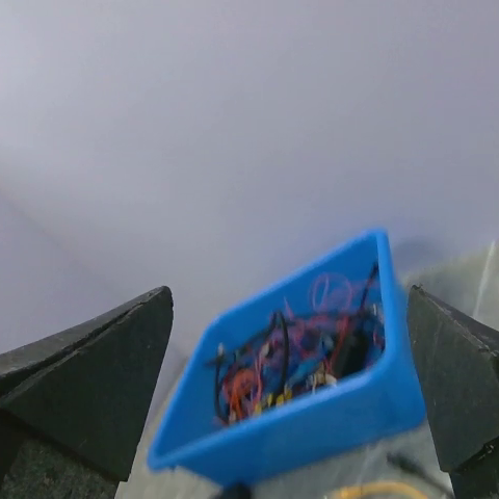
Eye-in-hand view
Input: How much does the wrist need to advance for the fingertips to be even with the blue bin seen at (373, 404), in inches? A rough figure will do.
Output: Roughly 3 inches ahead of the tips.
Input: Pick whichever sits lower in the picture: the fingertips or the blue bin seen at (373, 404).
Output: The blue bin seen at (373, 404) is lower in the picture.
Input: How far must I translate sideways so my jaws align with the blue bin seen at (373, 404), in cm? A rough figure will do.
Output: Should be 8 centimetres right.
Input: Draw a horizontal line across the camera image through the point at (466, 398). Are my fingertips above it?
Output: Yes.
